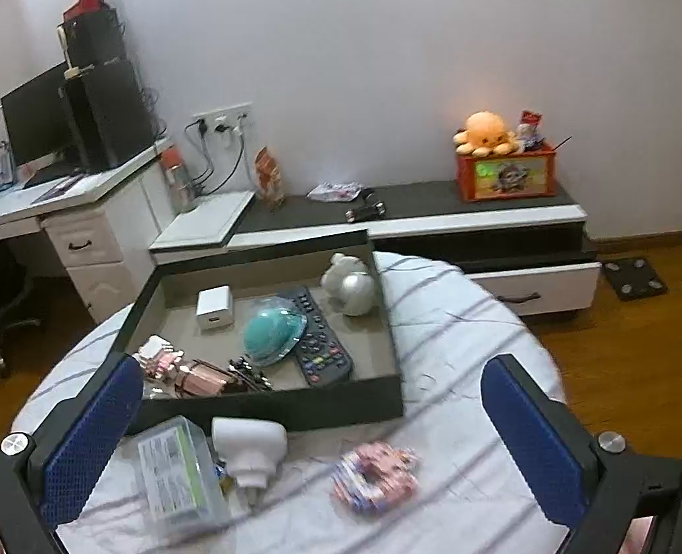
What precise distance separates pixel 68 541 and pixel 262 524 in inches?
6.85

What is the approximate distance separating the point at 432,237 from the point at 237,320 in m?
0.86

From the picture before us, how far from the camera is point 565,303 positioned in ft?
4.04

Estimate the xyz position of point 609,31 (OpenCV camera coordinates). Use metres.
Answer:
(1.033, -0.876, 1.059)

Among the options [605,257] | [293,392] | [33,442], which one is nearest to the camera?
[33,442]

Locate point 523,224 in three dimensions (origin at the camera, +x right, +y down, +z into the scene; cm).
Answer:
(55.6, -15.0, 113.6)

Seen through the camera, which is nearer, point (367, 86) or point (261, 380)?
point (261, 380)

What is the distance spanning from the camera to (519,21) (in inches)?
43.73

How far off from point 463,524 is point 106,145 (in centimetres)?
143.1

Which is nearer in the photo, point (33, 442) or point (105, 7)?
point (33, 442)

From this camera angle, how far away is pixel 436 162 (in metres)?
1.45

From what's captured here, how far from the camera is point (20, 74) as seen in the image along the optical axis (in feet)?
4.36

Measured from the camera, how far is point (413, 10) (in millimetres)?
1143

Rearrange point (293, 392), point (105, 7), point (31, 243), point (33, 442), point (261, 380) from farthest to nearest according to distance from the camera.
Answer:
point (31, 243)
point (105, 7)
point (261, 380)
point (293, 392)
point (33, 442)

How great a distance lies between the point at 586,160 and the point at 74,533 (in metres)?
1.77

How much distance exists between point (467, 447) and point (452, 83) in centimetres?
131.4

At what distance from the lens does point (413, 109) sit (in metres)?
1.35

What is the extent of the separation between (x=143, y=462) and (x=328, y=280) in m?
0.27

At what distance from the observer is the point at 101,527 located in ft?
0.80

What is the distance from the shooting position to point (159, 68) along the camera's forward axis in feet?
4.32

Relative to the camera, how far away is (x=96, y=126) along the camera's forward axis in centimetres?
113.2

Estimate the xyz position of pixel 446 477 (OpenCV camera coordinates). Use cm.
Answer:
(7.9, 14.8, 26.7)

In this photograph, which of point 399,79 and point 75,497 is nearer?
point 75,497
